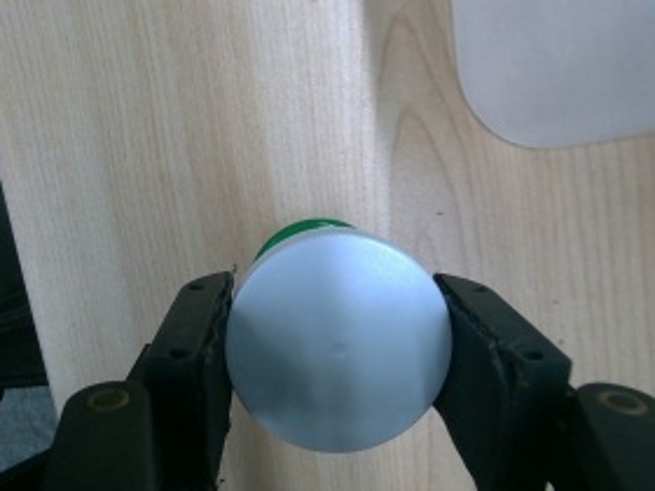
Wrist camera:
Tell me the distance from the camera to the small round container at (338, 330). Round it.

3 inches

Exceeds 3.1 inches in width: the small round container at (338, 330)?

No

